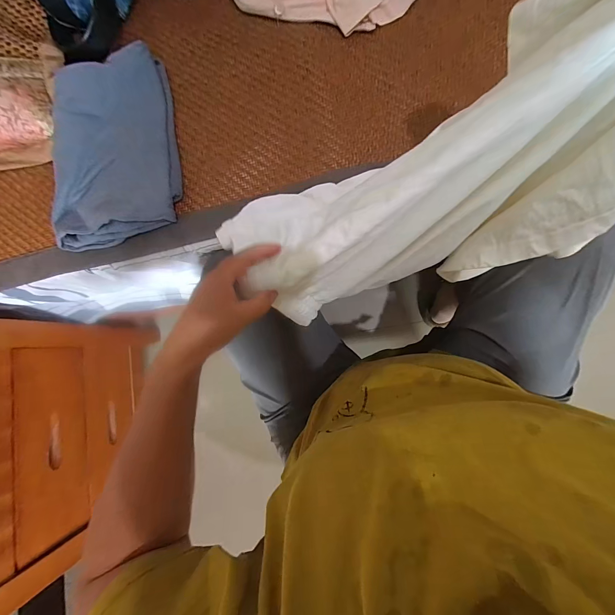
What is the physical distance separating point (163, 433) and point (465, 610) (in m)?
0.242

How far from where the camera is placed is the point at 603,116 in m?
0.199

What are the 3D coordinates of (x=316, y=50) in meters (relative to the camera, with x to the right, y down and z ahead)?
(0.013, -0.358, 0.428)

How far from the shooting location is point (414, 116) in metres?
0.407

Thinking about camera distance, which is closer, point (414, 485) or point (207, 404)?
point (414, 485)

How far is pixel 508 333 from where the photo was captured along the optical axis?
1.397ft

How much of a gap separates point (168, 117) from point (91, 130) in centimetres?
10.6

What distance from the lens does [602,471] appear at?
0.181 meters

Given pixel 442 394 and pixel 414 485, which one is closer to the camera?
pixel 414 485

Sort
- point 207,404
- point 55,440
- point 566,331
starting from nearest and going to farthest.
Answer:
point 566,331 < point 55,440 < point 207,404

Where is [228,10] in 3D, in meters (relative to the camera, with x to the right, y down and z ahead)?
(-0.121, -0.452, 0.468)

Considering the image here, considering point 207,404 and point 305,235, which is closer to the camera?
point 305,235

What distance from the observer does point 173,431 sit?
0.283 m

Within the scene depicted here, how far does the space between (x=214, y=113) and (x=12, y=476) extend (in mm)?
689

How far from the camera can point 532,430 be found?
8.43 inches

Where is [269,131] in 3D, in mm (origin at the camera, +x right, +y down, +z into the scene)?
(-54, -251, 436)

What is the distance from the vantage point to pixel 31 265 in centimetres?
47.4

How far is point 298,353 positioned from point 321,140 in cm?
30.7

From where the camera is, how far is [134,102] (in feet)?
1.443

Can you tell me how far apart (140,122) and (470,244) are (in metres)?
0.474

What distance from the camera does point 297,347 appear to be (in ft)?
1.571

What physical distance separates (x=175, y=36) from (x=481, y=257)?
555mm

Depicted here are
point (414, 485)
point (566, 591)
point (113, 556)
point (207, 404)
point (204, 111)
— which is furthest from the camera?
point (207, 404)
